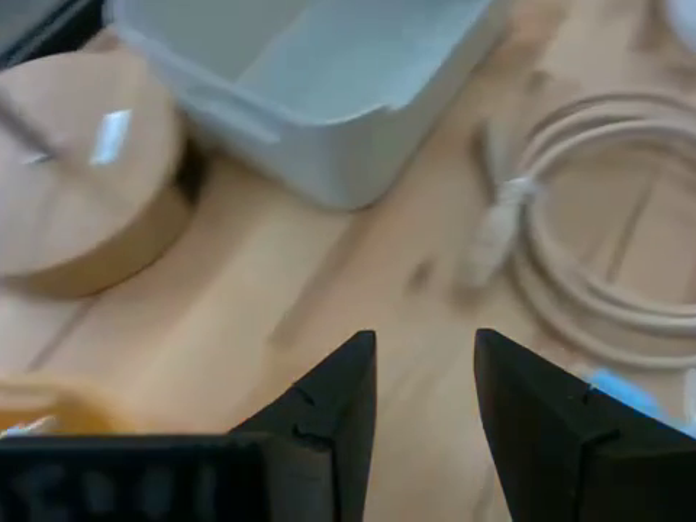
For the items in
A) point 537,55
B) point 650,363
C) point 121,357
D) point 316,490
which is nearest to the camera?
point 316,490

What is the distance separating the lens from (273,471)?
0.041m

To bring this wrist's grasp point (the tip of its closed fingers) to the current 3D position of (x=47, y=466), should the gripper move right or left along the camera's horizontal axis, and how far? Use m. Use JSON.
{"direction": "left", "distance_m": 0.041}

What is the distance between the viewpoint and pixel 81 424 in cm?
17.5

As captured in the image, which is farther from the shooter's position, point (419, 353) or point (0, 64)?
point (0, 64)

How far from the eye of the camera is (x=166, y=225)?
249mm

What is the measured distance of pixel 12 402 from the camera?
0.167m

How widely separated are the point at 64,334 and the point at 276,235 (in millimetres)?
116

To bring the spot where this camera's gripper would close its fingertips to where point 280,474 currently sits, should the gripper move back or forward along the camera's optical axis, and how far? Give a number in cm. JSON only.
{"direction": "back", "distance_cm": 6.5}

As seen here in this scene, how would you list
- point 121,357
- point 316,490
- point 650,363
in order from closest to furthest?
point 316,490, point 650,363, point 121,357

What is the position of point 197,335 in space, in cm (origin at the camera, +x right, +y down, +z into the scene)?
(-7.3, 3.7, 23.6)

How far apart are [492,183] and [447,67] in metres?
0.065

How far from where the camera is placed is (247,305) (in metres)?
0.240

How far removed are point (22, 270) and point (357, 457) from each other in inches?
8.25

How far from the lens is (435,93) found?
0.235 meters

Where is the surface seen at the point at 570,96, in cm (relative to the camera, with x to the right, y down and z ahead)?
(13.3, -9.8, 27.0)

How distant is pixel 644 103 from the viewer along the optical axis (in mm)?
263

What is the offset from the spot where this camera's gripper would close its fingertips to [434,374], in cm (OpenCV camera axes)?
(2.2, 3.3, 10.7)

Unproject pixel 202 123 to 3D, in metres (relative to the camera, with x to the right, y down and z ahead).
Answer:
(-0.076, -0.072, 0.253)

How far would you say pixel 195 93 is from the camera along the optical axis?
0.224 meters

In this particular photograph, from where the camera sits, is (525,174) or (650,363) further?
(525,174)

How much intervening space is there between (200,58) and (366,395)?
0.806 feet

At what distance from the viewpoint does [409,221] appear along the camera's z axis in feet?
0.817

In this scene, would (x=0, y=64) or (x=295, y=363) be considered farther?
(x=0, y=64)

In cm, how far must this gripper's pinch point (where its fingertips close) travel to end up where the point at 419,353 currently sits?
11.5

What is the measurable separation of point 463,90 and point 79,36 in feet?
0.832

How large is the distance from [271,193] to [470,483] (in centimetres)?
17.7
